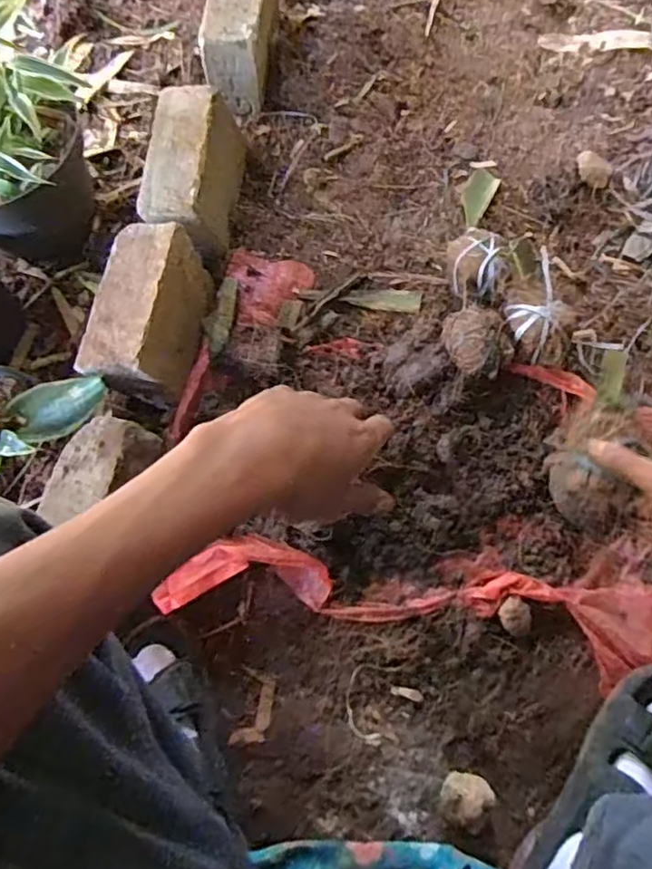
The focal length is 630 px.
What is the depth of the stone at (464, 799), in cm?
60.1
